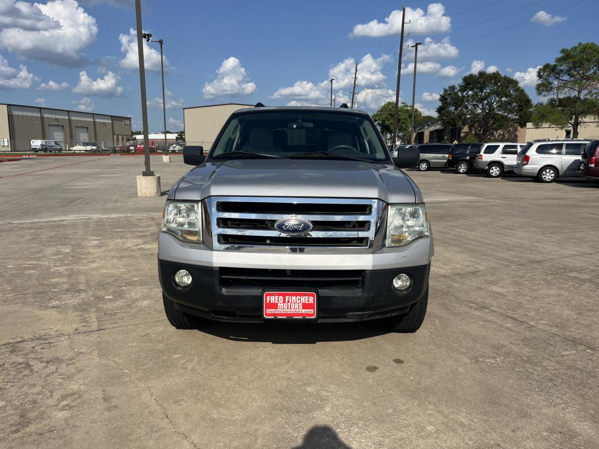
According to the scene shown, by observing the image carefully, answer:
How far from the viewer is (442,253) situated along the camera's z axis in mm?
6363

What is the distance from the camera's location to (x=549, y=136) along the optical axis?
62250 mm

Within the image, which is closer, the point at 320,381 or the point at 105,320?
the point at 320,381

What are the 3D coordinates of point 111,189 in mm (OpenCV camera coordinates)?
(-5941, -1109, 14359)

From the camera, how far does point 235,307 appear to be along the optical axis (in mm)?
2924

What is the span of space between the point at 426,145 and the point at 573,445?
90.2 feet

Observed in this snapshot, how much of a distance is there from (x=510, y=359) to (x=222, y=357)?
2.06m

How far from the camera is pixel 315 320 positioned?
295 cm

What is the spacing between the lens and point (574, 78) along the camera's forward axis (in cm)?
4356

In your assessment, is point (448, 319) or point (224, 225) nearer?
point (224, 225)

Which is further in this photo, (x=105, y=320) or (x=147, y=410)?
(x=105, y=320)

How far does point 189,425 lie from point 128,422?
0.35 m

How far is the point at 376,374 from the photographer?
9.93ft

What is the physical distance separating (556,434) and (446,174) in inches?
930

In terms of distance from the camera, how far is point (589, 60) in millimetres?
42031

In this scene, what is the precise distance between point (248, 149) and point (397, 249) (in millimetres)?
1927

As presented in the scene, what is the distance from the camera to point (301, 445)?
2.31 meters

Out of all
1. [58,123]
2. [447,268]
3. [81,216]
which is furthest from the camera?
[58,123]

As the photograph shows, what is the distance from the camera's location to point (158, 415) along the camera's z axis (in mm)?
2559

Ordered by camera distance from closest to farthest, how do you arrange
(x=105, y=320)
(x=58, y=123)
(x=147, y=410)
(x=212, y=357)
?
(x=147, y=410) < (x=212, y=357) < (x=105, y=320) < (x=58, y=123)

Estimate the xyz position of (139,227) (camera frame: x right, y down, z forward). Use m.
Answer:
(-2.85, 0.05, 8.09)

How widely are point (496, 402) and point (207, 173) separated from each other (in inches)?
97.5

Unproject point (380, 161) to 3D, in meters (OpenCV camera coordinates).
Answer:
(0.75, -0.58, 4.18)
